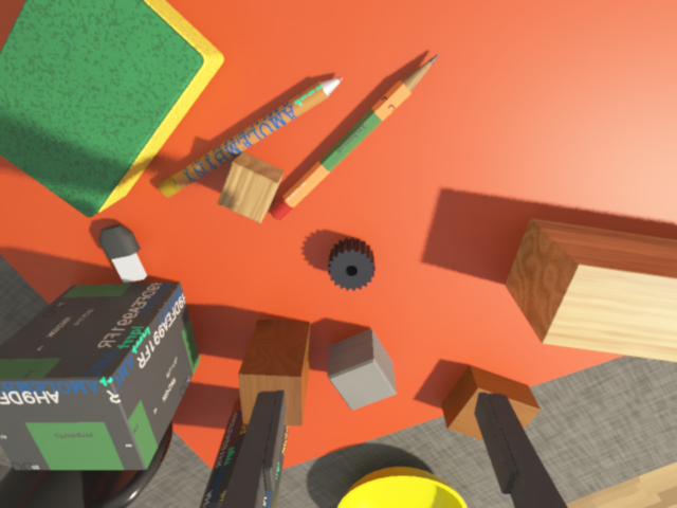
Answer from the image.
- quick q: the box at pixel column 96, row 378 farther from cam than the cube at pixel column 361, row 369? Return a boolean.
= False
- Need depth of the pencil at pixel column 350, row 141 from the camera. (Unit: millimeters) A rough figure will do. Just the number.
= 211
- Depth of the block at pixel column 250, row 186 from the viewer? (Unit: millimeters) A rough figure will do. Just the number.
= 207
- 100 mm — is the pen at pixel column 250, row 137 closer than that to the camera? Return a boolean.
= False
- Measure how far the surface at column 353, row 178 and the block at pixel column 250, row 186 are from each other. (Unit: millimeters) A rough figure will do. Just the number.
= 58
